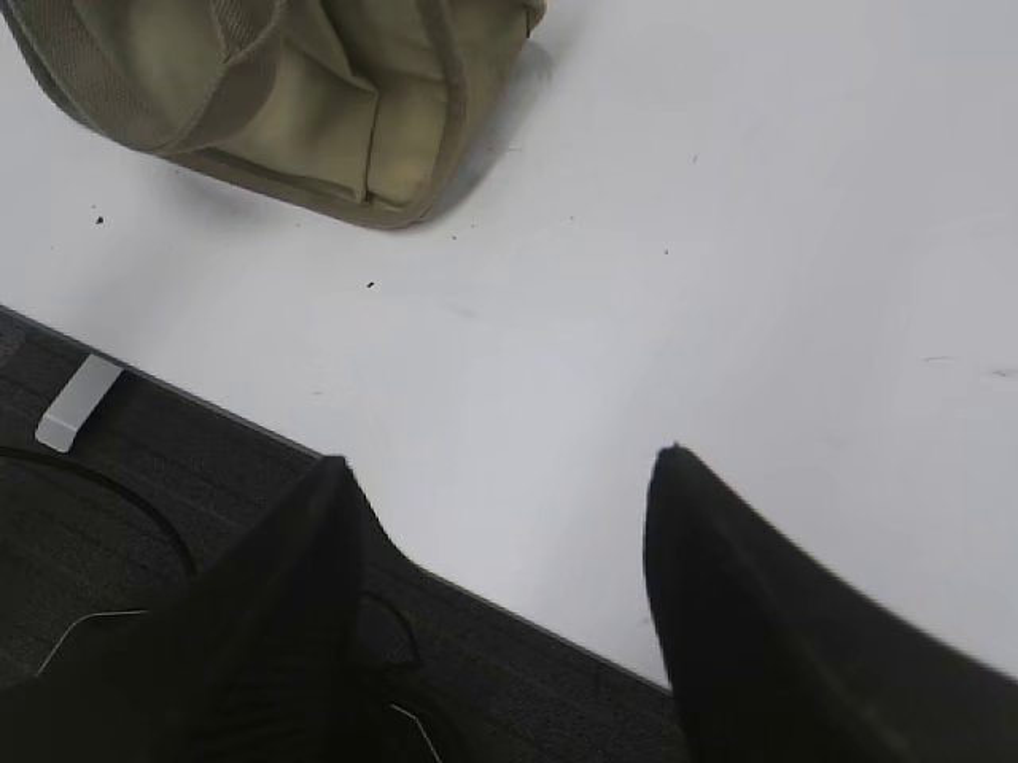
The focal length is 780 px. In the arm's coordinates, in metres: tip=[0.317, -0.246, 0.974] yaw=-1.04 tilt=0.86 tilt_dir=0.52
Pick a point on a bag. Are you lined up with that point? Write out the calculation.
Bag: pixel (341, 110)
Going straight down, the gripper lands at: (481, 695)
Error right in the image ≈ -0.073 m
Error up in the image ≈ 0.245 m
Image right, in the arm's axes = (cos(yaw), sin(yaw)) = (cos(-1.04), sin(-1.04)) = (0.506, -0.862)
Image up, in the arm's axes = (-sin(yaw), cos(yaw)) = (0.862, 0.506)
Move = error right × image right + error up × image up = -0.073 × (0.506, -0.862) + 0.245 × (0.862, 0.506) = (0.174, 0.187) m
New position = tip + move = (0.317, -0.246) + (0.174, 0.187) = (0.491, -0.059) m
Length of the move = √(0.174² + 0.187²) = 0.255 m
Lined up (within 0.02 m)? 0.255 ≥ 0.02, so no
